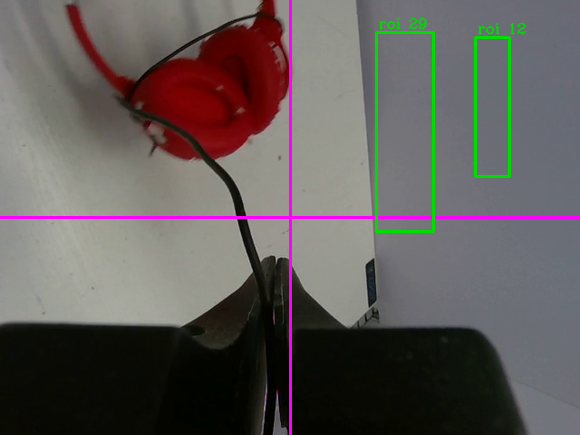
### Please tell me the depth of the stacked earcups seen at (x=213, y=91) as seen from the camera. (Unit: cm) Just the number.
26.8

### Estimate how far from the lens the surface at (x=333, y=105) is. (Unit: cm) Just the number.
56.1

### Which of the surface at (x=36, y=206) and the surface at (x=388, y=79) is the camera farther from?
surface at (x=388, y=79)

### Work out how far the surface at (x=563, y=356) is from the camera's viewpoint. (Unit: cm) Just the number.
55.2

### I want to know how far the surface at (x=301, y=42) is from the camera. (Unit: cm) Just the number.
49.2

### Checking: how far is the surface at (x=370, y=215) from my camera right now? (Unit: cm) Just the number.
69.8

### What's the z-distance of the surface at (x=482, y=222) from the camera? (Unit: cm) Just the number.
56.1

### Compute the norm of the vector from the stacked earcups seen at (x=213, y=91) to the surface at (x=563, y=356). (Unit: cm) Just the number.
64.4

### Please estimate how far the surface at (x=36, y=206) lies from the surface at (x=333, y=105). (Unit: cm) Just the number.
42.1

